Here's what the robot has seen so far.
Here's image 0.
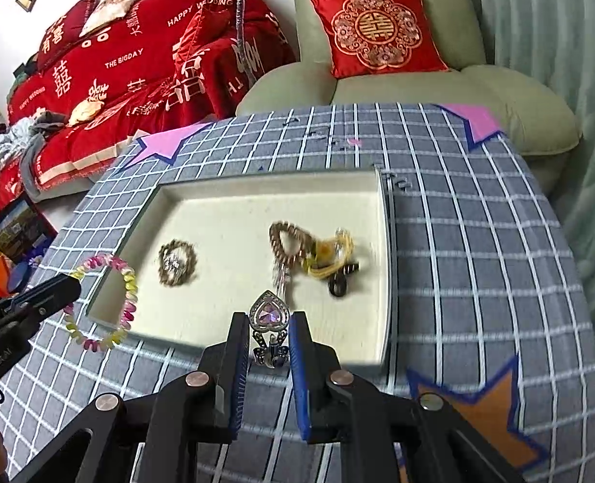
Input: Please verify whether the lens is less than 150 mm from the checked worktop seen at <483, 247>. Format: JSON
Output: {"answer": false}
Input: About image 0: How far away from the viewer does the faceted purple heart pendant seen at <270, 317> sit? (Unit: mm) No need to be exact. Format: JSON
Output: {"answer_mm": 126}
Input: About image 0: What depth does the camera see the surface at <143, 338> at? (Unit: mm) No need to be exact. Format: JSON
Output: {"answer_mm": 237}
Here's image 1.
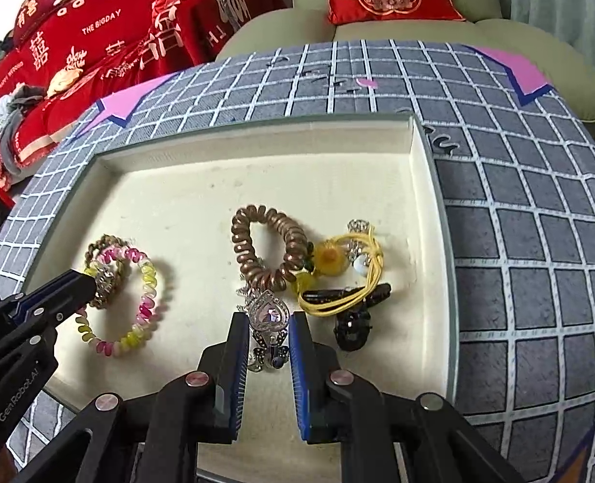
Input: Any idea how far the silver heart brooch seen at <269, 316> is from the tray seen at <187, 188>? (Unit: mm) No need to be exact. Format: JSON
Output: {"answer_mm": 140}
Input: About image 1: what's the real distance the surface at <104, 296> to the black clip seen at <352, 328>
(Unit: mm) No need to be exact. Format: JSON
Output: {"answer_mm": 164}
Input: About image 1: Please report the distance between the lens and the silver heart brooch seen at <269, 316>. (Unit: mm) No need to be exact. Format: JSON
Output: {"answer_mm": 131}
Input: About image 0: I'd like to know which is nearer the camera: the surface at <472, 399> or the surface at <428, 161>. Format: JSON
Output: {"answer": "surface at <472, 399>"}
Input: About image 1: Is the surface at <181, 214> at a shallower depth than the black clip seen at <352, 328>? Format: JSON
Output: {"answer": false}
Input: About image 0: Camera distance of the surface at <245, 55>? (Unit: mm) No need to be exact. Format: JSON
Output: {"answer_mm": 895}
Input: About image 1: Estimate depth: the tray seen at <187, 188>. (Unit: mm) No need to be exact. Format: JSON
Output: {"answer_mm": 222}
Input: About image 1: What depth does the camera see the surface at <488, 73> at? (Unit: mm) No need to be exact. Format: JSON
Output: {"answer_mm": 258}
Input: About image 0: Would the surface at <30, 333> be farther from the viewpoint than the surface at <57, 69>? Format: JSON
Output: {"answer": false}
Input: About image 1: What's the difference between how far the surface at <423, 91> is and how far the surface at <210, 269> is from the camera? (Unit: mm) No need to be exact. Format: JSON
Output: {"answer_mm": 68}
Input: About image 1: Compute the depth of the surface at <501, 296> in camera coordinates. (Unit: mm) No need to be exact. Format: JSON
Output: {"answer_mm": 136}
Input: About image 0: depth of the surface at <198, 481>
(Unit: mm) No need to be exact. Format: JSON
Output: {"answer_mm": 167}
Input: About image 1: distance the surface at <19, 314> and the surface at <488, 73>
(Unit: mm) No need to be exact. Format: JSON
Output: {"answer_mm": 487}
